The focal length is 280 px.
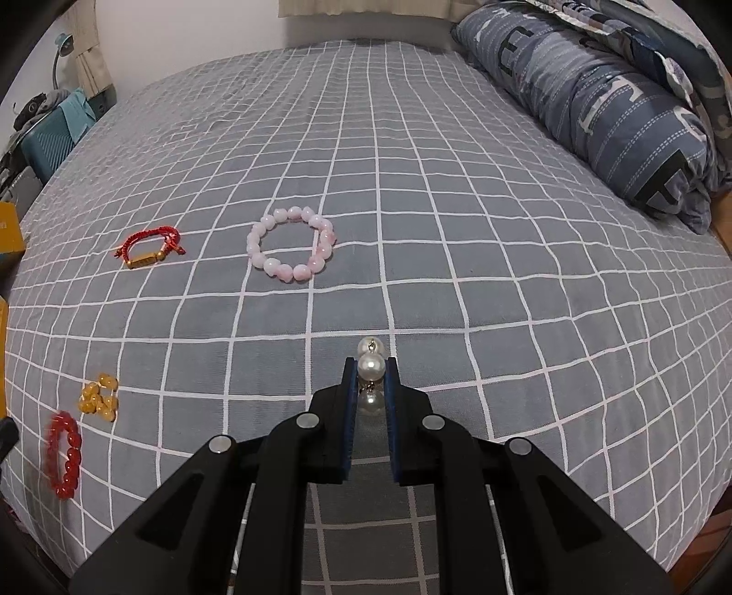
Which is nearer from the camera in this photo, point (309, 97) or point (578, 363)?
point (578, 363)

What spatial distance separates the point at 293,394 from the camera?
0.480 ft

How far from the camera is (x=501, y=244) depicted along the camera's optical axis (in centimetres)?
21.6

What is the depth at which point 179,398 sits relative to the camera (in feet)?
0.447

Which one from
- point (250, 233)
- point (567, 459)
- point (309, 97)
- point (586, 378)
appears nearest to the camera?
point (567, 459)

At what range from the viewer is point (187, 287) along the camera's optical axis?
0.597 feet

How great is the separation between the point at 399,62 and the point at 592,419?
880 millimetres

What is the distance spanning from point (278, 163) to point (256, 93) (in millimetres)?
414

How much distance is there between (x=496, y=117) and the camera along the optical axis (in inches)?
17.44

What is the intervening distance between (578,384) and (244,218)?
0.301 m

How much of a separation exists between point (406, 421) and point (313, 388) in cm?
8.7

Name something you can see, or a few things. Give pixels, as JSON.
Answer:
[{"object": "pink bead bracelet", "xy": [291, 243]}]

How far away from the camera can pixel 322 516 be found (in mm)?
112

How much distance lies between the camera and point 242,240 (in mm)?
212

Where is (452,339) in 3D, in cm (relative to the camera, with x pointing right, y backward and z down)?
(5.0, -16.9, 2.5)

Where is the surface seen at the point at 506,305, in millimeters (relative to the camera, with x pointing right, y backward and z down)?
(94, -184, 5)

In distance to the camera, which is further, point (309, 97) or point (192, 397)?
point (309, 97)

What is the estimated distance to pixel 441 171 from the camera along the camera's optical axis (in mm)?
284
